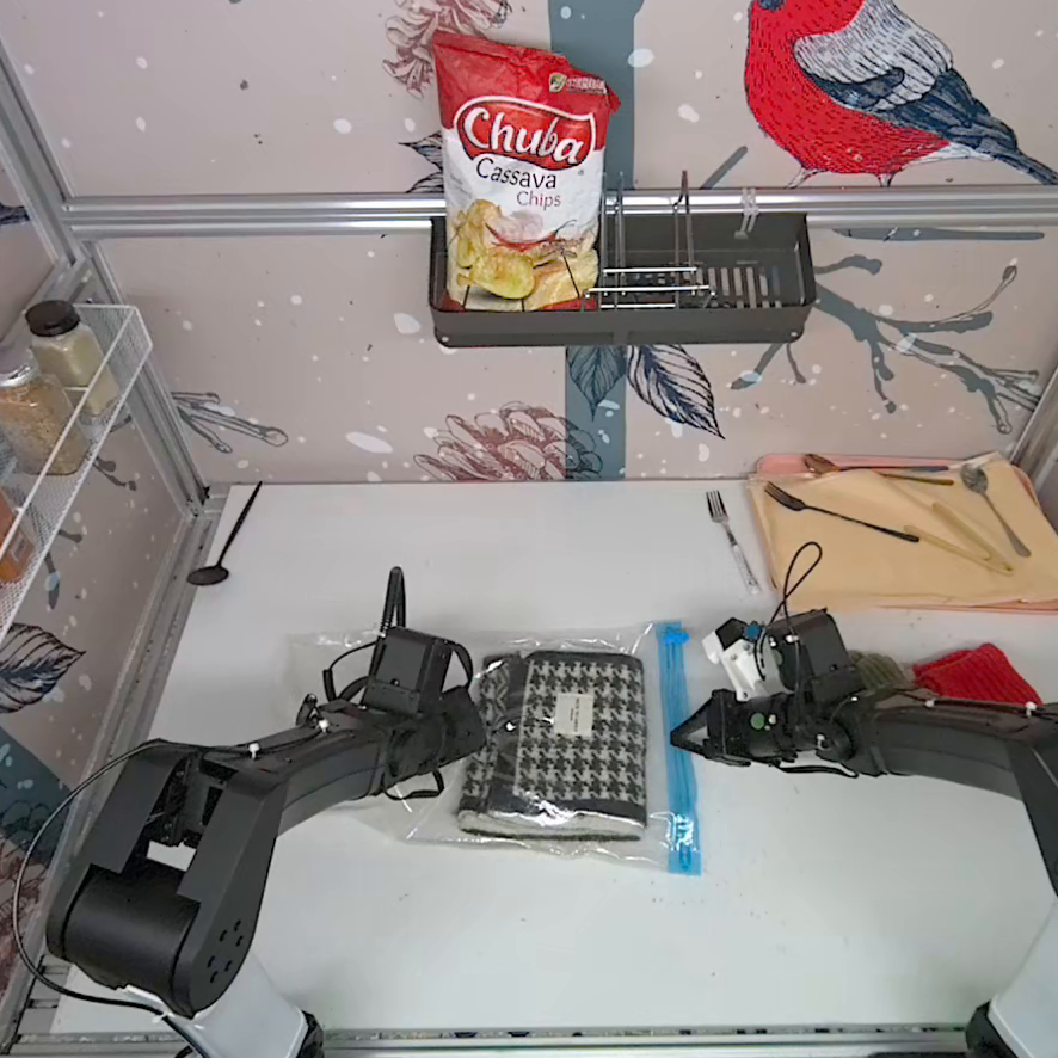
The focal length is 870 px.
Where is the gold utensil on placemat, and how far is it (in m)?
(982, 551), 1.152 m
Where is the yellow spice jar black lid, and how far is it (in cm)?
(61, 346), 81.9 cm
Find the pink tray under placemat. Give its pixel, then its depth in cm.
(766, 471), 125.4 cm
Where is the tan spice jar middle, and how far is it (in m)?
(36, 414), 0.761 m
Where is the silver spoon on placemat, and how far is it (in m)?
(975, 477), 1.229 m
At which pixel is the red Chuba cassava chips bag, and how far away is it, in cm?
(521, 130), 79.7 cm
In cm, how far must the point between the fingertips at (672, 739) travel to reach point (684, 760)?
2.5
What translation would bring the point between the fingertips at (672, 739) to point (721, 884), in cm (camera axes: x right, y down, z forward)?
4.1, 13.1, -6.6
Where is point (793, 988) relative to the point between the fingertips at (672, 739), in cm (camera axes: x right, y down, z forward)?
10.3, 21.7, -10.3
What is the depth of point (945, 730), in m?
0.613
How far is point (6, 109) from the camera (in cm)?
85.2
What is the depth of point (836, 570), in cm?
113.7
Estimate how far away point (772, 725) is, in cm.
82.5
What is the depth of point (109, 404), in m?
0.887
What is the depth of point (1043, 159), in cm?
95.4
